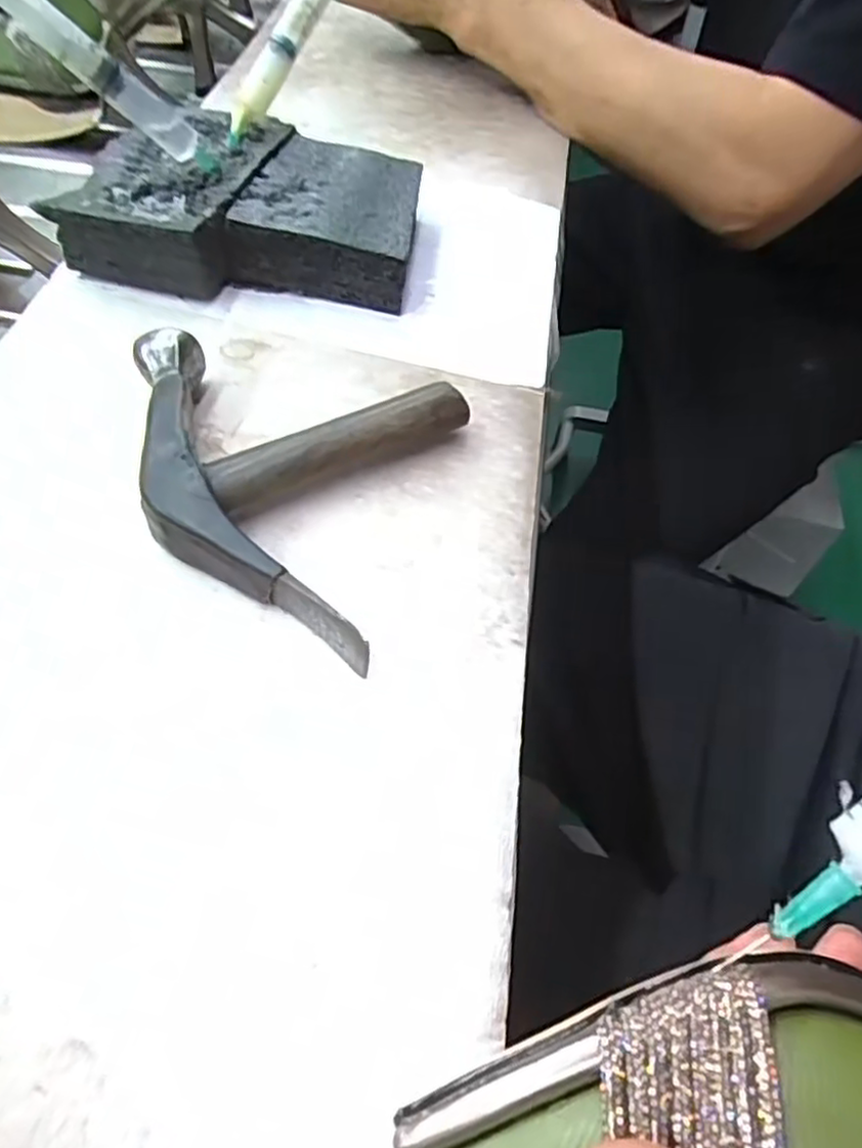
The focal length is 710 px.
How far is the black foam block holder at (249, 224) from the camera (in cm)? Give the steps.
Edges: (33, 203), (408, 262)
Real size: about 20.0 cm
Apparent size = sqrt((408 - 33)^2 + (262 - 203)^2) = 380 px
Distance = focal length * real size / apparent size = 710 * 20.0 / 380 = 37.4 cm
